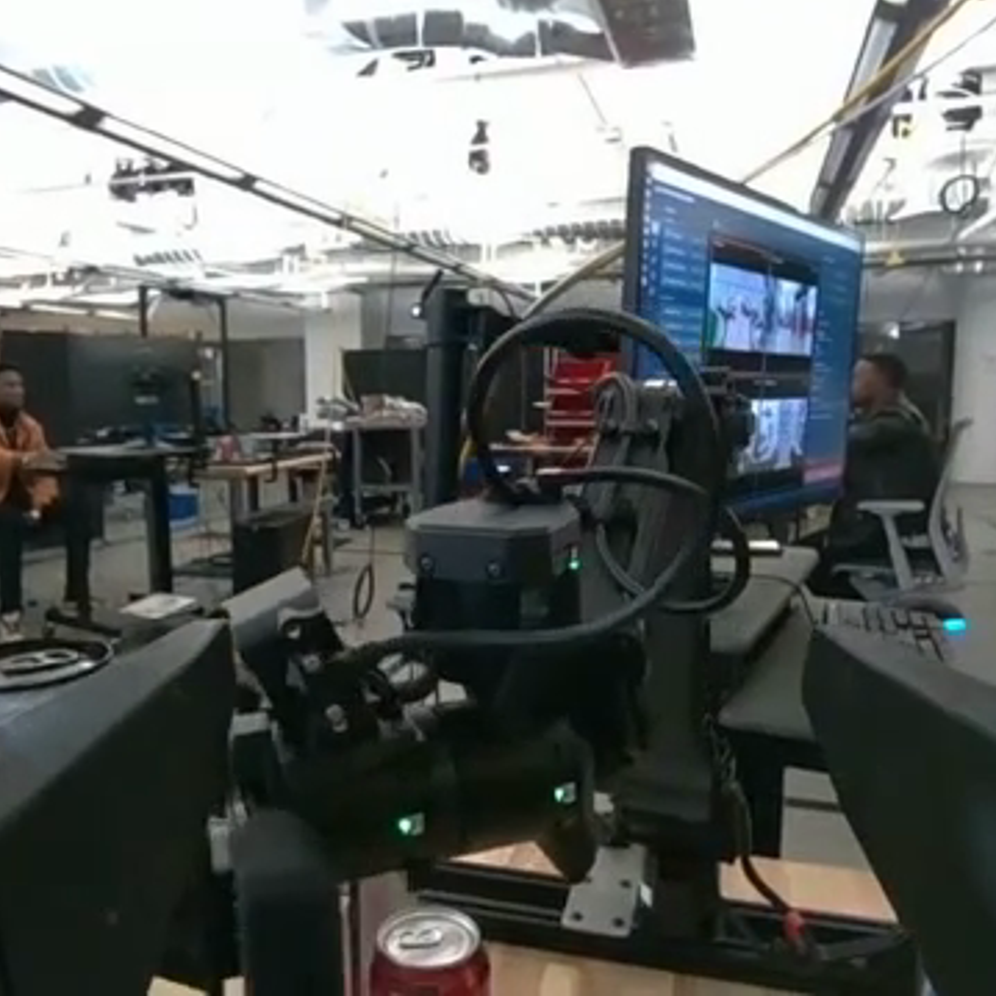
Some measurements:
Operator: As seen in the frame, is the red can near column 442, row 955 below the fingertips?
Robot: yes
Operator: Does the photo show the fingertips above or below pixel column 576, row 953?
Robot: above
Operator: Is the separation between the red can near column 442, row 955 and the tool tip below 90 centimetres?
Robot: yes
